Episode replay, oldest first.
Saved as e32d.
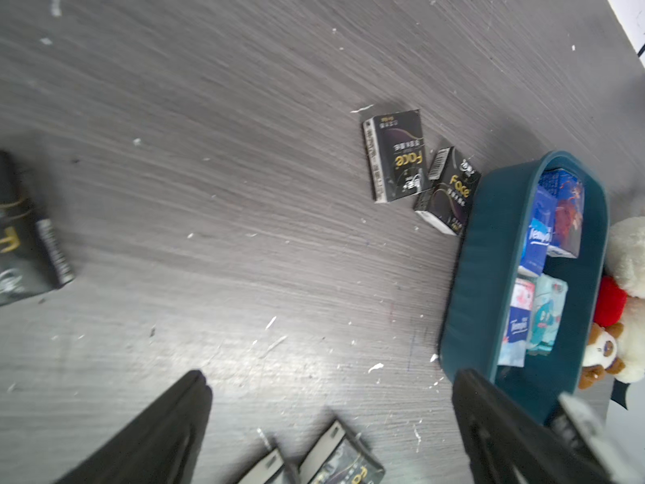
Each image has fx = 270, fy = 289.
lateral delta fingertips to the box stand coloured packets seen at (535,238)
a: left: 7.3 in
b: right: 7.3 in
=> b
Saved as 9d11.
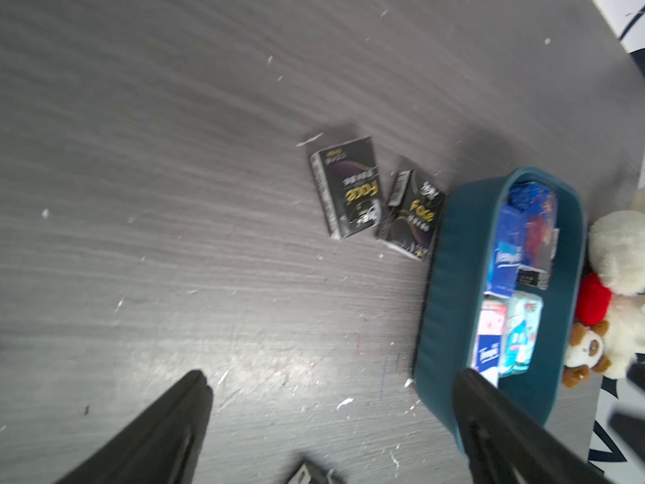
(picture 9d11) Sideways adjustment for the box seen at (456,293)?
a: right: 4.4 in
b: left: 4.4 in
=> a
